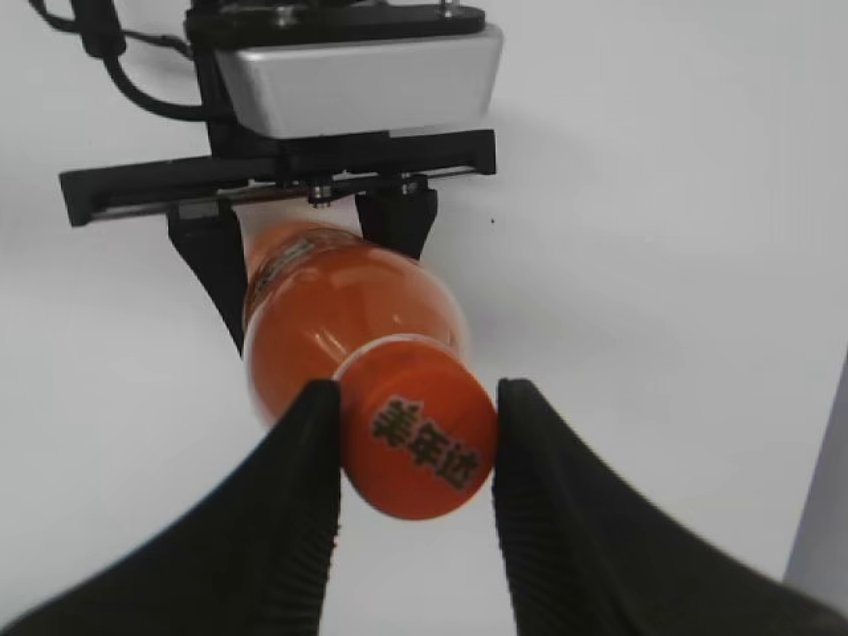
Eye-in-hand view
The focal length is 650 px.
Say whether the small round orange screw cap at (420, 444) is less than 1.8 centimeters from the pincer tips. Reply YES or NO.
YES.
